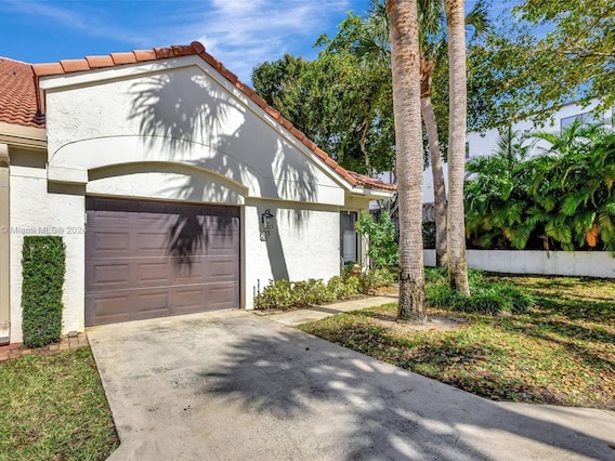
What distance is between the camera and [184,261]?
8.03 meters

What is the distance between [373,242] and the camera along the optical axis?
1122 cm

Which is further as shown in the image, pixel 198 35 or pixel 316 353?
pixel 198 35

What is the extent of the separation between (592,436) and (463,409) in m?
1.10

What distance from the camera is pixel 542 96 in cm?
1125

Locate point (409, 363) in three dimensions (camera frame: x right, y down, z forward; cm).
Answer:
(153, 199, 519)

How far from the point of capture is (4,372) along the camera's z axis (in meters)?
4.67

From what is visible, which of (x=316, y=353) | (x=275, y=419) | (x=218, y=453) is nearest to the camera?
(x=218, y=453)

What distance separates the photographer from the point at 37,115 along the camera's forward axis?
6.85 m

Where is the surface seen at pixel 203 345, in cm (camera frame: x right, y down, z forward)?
(-186, 204, 599)

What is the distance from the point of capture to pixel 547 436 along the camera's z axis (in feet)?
11.0

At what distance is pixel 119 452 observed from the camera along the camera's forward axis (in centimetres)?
300

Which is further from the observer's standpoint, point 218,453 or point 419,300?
point 419,300

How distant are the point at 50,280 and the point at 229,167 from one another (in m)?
4.37

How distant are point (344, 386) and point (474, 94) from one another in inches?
579

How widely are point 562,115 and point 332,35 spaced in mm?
14807

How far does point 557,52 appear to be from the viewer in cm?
1025

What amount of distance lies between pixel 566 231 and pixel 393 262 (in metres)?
7.27

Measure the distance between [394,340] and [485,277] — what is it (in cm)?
985

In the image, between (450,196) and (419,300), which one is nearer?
(419,300)

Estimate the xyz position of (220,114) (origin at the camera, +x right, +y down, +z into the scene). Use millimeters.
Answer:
(-2150, -2861, 8329)

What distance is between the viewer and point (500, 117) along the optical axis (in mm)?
14527

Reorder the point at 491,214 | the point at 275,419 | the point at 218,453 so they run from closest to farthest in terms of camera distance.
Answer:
the point at 218,453 → the point at 275,419 → the point at 491,214
